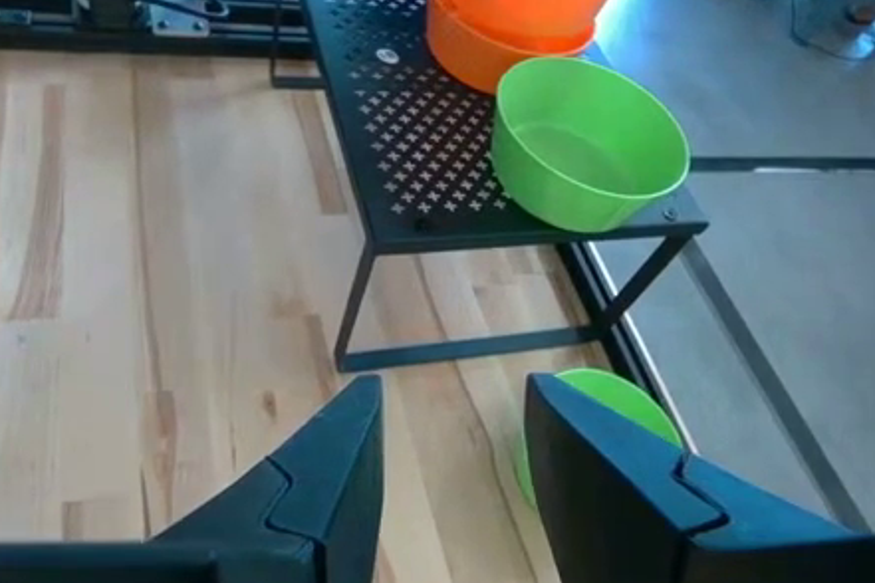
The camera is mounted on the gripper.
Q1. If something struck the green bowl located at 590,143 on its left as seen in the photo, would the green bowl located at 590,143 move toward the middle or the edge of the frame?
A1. The edge

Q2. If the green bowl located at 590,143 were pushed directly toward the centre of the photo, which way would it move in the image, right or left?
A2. Left

